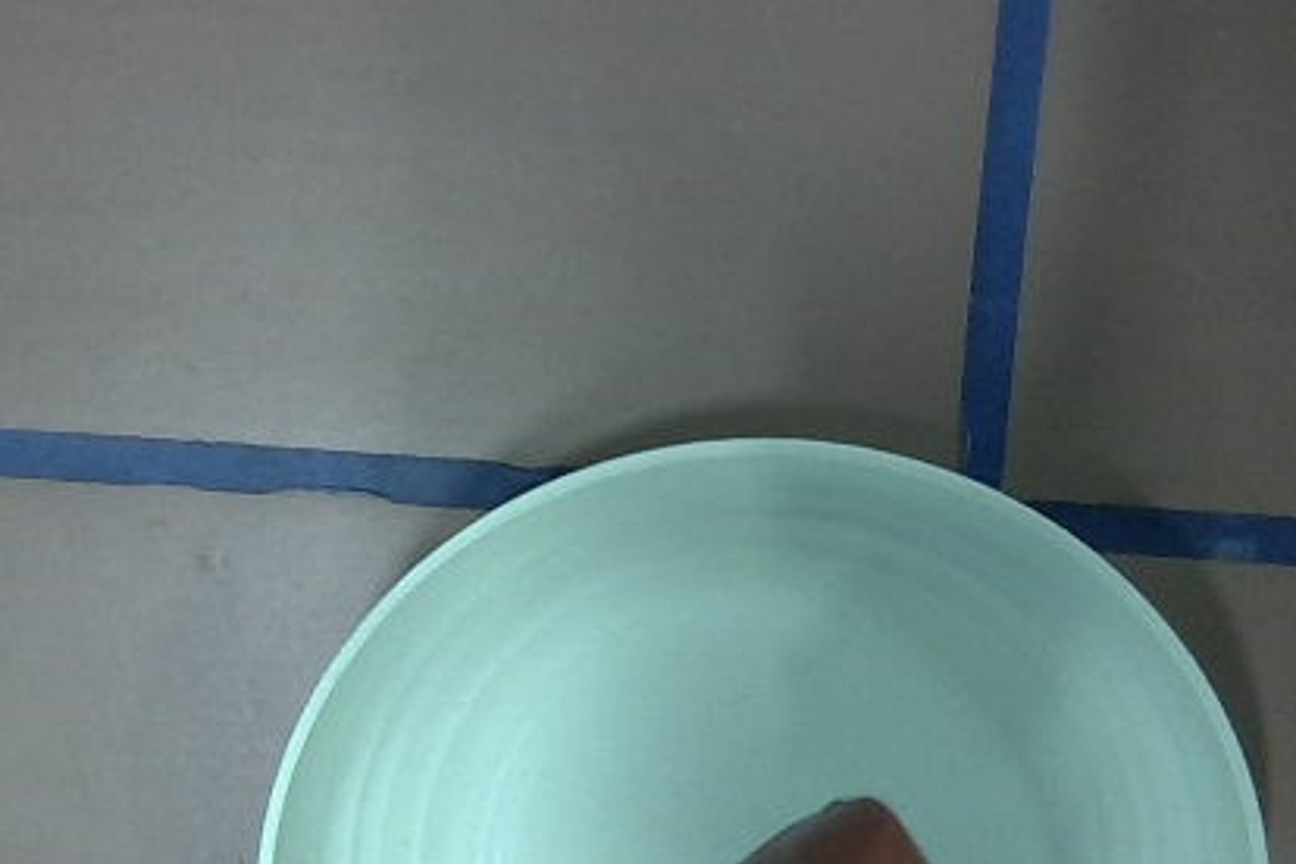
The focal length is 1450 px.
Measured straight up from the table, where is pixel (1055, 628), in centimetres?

It's 1.6 cm up.

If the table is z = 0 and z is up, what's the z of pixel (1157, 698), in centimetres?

It's 2.1 cm up.

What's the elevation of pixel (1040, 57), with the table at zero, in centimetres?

It's 0.0 cm up.

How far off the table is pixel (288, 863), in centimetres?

It's 2.5 cm up.

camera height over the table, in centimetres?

The camera is at 29.0 cm.

